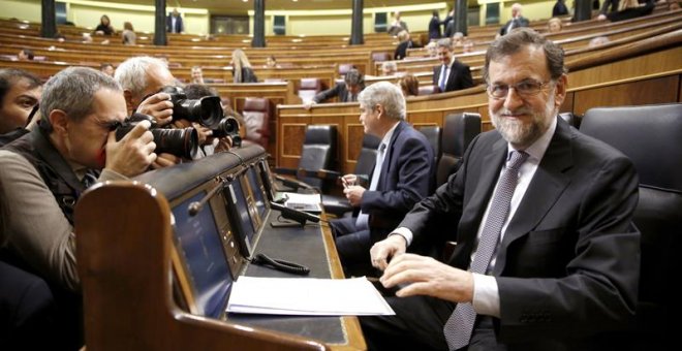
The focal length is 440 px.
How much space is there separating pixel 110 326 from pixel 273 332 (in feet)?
0.70

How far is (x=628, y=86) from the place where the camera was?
4.33 ft

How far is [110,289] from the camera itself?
1.82 ft

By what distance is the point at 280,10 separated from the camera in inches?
584

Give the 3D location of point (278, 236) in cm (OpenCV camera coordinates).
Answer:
(-18, 18, 126)

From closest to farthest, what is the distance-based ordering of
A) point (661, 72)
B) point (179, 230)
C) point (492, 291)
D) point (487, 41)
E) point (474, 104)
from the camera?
point (179, 230)
point (492, 291)
point (661, 72)
point (474, 104)
point (487, 41)

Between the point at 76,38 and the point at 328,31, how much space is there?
7.76 m

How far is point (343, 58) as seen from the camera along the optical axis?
7.80m

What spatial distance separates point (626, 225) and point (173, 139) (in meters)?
0.88

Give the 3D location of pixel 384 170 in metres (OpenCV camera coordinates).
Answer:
(0.20, -0.02, 1.99)

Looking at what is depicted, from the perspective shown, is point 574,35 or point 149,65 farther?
point 574,35

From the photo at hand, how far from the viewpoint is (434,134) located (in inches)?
89.0

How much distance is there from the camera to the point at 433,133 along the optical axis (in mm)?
2271

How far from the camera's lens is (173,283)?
0.57 meters

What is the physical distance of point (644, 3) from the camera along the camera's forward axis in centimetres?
582

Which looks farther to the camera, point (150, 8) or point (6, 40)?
point (150, 8)

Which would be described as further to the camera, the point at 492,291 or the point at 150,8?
the point at 150,8

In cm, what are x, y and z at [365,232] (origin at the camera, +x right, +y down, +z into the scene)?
(11, 25, 194)

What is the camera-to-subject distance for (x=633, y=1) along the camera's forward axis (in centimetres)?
549

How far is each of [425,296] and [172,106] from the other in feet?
2.94

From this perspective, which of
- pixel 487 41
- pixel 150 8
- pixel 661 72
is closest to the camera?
pixel 661 72

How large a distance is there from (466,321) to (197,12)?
51.7 feet

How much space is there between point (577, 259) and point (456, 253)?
0.37 meters
